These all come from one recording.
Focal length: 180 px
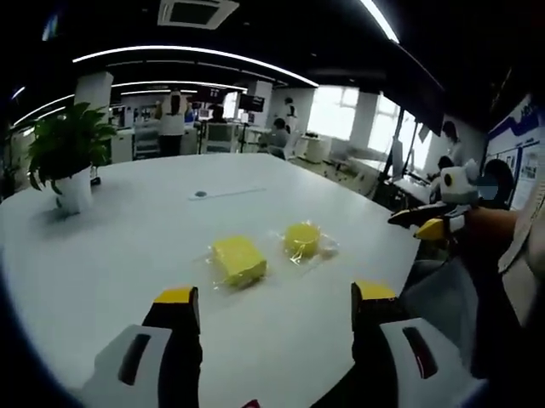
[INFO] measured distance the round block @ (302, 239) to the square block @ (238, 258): 14.6 cm
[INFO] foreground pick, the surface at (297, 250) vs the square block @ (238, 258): The square block @ (238, 258)
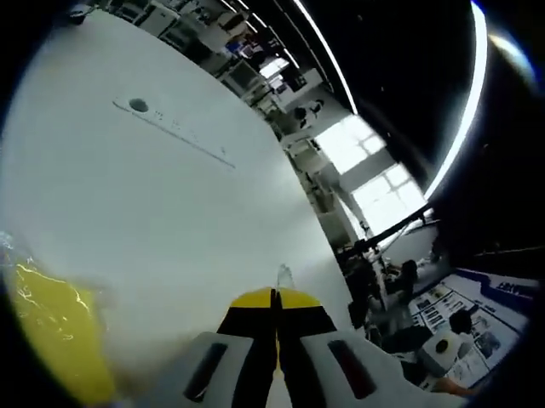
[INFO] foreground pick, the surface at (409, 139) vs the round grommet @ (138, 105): The round grommet @ (138, 105)
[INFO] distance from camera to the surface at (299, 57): 488.9 cm
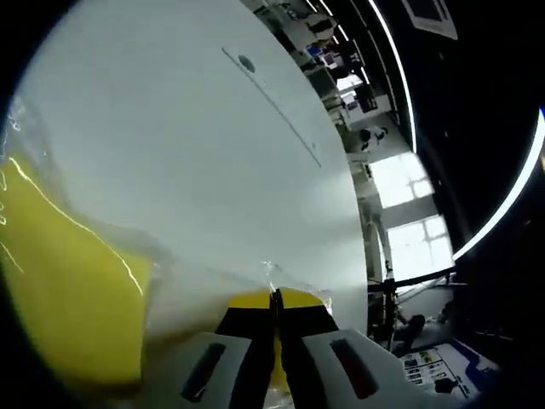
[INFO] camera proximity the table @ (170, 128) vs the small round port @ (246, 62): The table
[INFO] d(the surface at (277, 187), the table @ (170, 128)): 12.5 cm
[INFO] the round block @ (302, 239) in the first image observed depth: 37.7 cm
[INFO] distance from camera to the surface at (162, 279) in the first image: 25.1 cm
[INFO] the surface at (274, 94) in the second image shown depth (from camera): 316.6 cm
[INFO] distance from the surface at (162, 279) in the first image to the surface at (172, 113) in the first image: 267.1 cm
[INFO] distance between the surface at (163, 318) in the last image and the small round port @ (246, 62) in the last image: 32.4 cm
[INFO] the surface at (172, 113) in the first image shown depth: 207.3 cm
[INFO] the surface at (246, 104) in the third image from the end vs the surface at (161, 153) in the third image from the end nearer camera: The surface at (161, 153) in the third image from the end
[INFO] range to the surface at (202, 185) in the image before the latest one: 26.7 cm
